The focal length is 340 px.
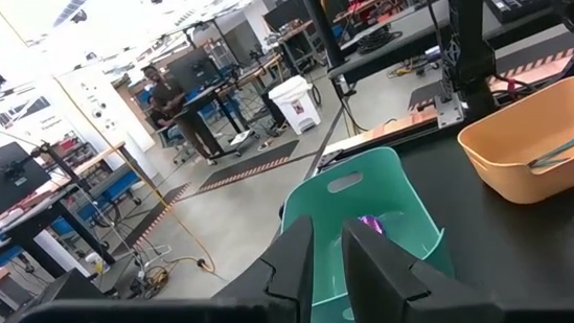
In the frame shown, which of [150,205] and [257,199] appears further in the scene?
[150,205]

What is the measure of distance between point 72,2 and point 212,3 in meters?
1.893

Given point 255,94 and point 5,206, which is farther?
point 255,94

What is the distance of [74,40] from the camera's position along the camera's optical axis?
16.191 feet

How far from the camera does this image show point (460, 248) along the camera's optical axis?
0.430m

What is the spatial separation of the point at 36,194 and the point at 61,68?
2.638 m

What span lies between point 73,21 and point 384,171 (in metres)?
5.753

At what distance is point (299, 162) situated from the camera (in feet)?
11.328

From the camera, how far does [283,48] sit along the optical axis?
5180 millimetres

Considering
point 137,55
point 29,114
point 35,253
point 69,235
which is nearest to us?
point 35,253

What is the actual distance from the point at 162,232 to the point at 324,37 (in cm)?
327.6

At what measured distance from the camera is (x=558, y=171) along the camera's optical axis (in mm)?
395

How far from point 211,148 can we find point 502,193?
4.739m

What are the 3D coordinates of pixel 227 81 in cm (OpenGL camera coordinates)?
(-83.5, 113.2, -482.8)

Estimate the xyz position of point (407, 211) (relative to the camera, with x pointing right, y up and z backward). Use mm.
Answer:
(188, -78, -520)

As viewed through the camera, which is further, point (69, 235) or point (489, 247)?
point (69, 235)

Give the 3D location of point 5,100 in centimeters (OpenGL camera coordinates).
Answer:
(-365.7, 78.7, -449.4)

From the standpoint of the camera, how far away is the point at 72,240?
11.571 ft

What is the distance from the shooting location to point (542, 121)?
502 millimetres

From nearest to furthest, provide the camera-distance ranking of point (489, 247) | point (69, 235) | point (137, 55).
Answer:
1. point (489, 247)
2. point (69, 235)
3. point (137, 55)

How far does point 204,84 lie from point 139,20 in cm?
158.7

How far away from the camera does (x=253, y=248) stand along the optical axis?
252.7cm

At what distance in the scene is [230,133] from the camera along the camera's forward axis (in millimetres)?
5369
